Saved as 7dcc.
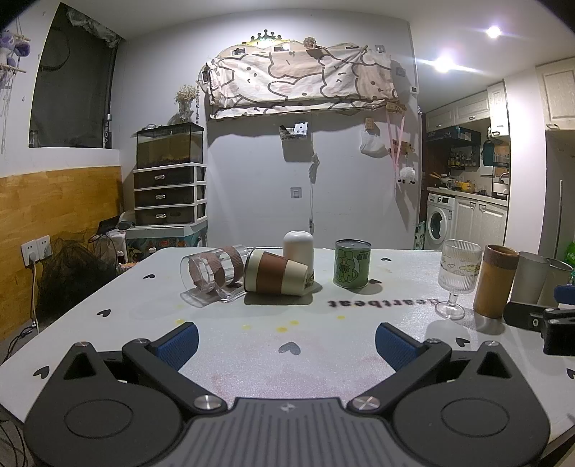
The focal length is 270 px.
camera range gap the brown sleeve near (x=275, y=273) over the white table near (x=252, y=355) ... 13.5 cm
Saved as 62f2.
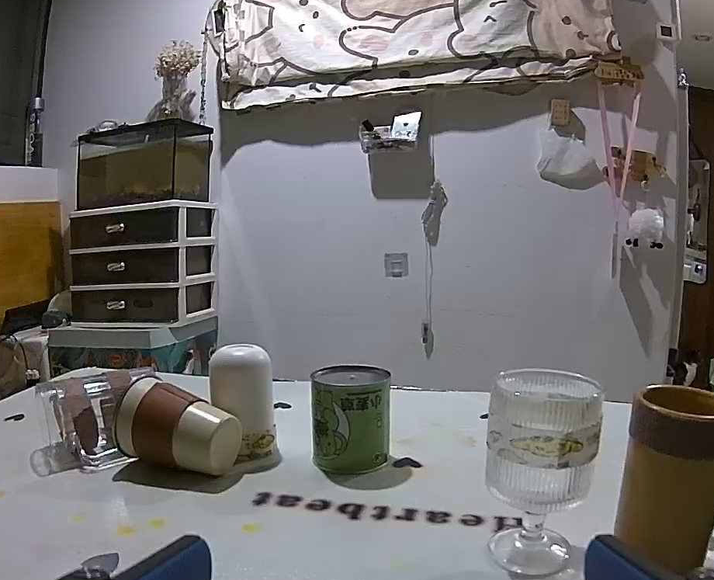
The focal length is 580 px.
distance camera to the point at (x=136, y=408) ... 48.1 cm
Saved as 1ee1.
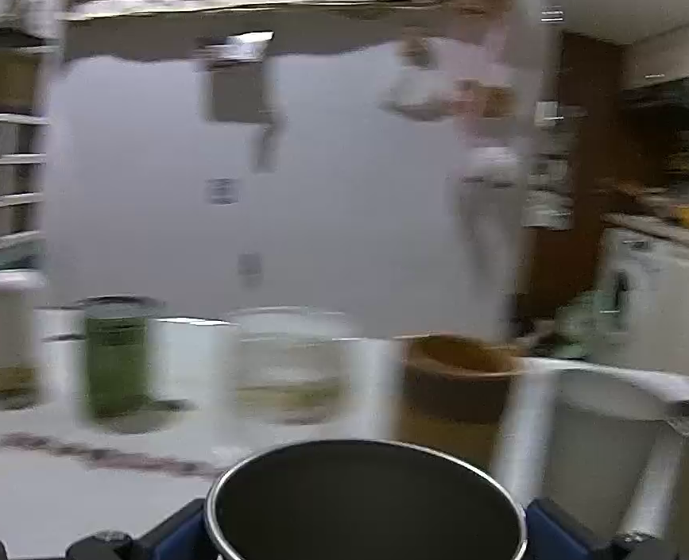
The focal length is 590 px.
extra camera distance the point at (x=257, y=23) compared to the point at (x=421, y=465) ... 105.8 cm
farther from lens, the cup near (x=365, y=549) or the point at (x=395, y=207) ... the point at (x=395, y=207)
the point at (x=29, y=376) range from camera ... 46.1 cm
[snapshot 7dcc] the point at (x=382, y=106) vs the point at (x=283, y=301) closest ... the point at (x=283, y=301)
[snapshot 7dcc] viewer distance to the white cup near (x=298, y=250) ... 50.6 cm
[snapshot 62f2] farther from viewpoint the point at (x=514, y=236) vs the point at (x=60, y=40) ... the point at (x=60, y=40)
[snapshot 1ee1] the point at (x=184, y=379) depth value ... 53.7 cm
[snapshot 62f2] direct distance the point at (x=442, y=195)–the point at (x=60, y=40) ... 128.8 cm
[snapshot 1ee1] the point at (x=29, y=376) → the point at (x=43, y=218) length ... 98.0 cm
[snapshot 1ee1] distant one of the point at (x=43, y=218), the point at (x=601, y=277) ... the point at (x=601, y=277)
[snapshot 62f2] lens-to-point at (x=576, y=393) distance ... 32.0 cm
